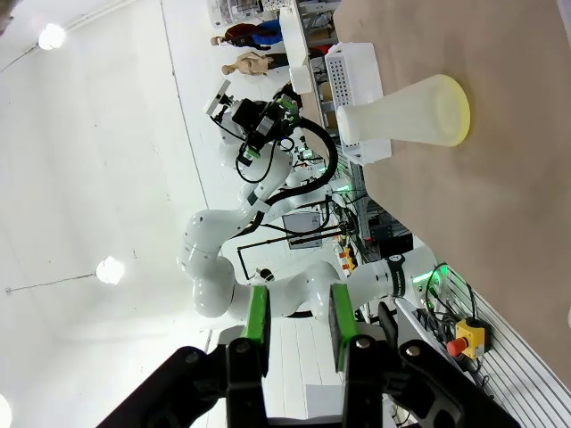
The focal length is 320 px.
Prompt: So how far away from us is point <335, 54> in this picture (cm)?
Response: 74.6 cm.

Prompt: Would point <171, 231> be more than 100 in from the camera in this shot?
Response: Yep.

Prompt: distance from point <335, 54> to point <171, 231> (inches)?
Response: 174.0 in.

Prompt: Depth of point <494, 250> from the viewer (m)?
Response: 0.375 m.

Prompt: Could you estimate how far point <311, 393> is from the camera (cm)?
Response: 127.3 cm.

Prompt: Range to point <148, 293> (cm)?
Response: 454.8 cm.

